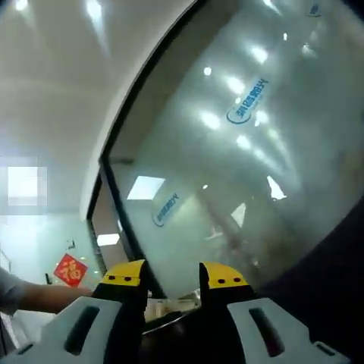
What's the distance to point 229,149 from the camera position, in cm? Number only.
59.3
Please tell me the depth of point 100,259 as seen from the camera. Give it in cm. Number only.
161.5
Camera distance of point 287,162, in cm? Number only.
44.1
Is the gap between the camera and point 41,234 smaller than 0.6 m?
no
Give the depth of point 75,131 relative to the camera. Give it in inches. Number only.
45.5
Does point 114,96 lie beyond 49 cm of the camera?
yes
